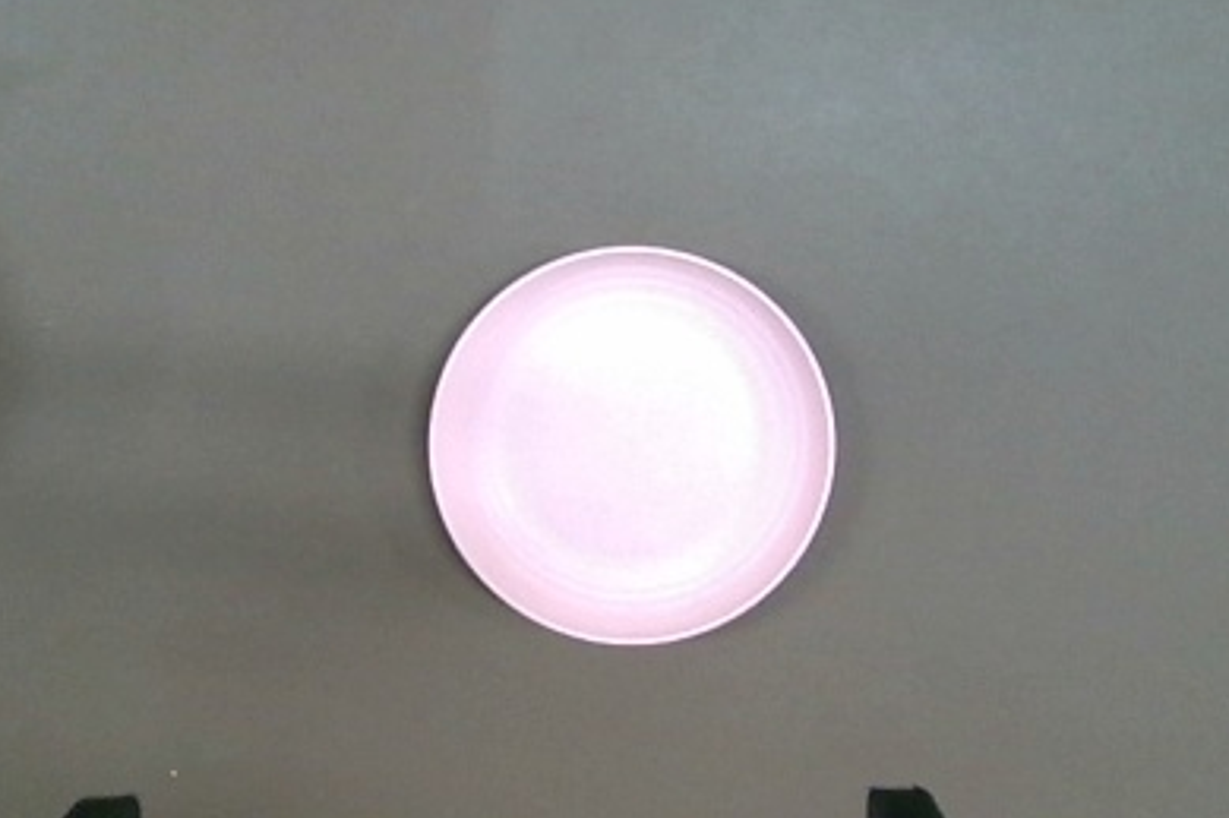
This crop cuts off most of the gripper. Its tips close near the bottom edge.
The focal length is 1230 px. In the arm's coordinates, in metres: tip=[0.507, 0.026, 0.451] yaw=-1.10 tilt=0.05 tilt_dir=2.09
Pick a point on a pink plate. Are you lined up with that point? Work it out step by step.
Pink plate: at (636, 443)
Where the gripper would land: (603, 385)
Gap right in the image ~ 0.016 m
Gap up in the image ~ -0.031 m
Image right, in the arm's axes = (cos(yaw), sin(yaw)) = (cos(-1.10), sin(-1.10)) = (0.454, -0.891)
Image up, in the arm's axes = (-sin(yaw), cos(yaw)) = (0.891, 0.454)
Move = gap right * image right + gap up * image up = 0.016 * (0.454, -0.891) + (-0.031) * (0.891, 0.454) = (-0.020, -0.028) m
New position = tip + move = (0.507, 0.026) + (-0.020, -0.028) = (0.487, -0.002) m
Length of the move = sqrt((-0.020)**2 + (-0.028)**2) = 0.034 m
Lined up (within 0.02 m)? 0.034 >= 0.02, so no
